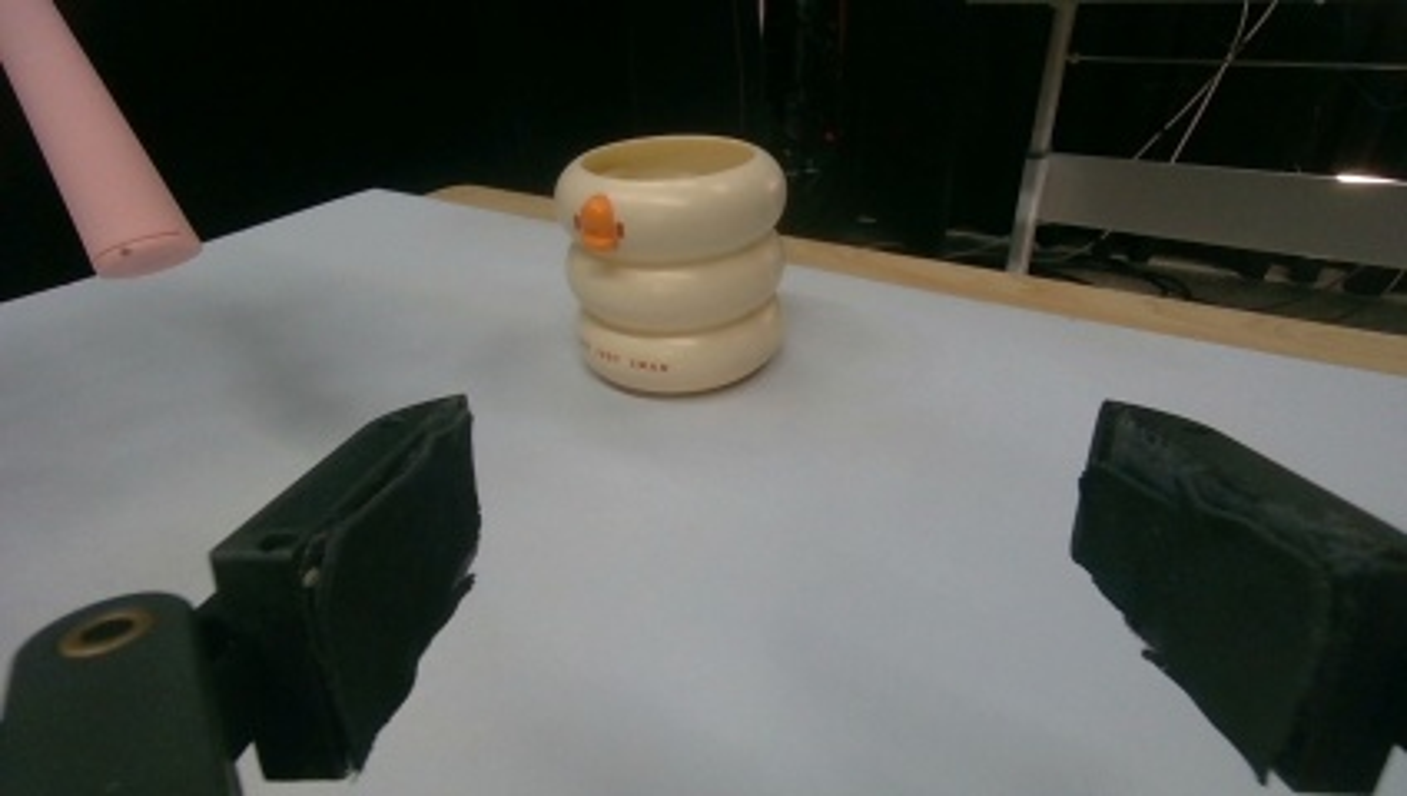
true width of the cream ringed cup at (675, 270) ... 9.3 cm
